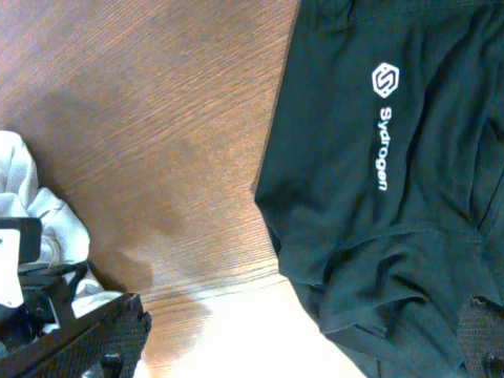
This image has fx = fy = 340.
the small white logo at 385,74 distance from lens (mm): 247
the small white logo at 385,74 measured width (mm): 22
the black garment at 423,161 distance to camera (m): 0.24
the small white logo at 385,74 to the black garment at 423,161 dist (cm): 7
